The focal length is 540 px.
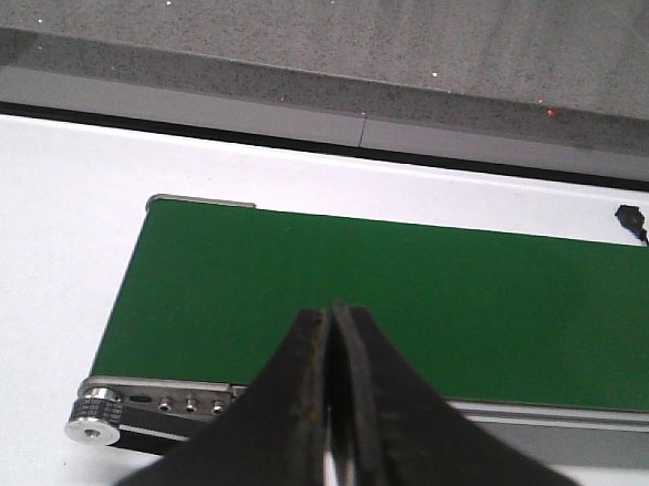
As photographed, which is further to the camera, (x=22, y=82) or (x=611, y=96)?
(x=611, y=96)

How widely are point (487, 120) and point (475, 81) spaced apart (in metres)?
0.044

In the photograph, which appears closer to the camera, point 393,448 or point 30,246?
point 393,448

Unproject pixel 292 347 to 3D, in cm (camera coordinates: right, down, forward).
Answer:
(-0.5, 1.8, 9.4)

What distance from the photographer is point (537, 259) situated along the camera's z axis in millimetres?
426

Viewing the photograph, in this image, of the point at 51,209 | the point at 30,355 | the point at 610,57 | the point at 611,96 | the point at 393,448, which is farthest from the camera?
the point at 610,57

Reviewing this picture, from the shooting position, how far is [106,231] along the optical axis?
1.563 feet

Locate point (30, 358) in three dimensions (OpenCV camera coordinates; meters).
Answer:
(-0.202, 0.079, 0.384)

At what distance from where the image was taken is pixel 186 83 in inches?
21.63

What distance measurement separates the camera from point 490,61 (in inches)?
24.44

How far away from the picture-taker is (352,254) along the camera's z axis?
40.2 cm

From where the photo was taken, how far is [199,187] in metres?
0.535

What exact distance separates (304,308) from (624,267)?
262 mm

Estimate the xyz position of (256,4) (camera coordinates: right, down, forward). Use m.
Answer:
(-0.081, -0.282, 0.639)

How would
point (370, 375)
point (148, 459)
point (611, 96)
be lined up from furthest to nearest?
1. point (611, 96)
2. point (148, 459)
3. point (370, 375)

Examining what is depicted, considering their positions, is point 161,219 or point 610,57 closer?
point 161,219

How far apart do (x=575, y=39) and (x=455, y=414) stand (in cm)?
77.3

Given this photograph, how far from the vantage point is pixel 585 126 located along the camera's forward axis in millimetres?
577

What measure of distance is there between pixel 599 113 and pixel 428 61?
7.35 inches

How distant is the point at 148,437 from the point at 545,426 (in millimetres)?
238

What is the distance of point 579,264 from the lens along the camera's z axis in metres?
0.429

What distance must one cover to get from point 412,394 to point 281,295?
0.956ft

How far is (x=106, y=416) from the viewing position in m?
0.292
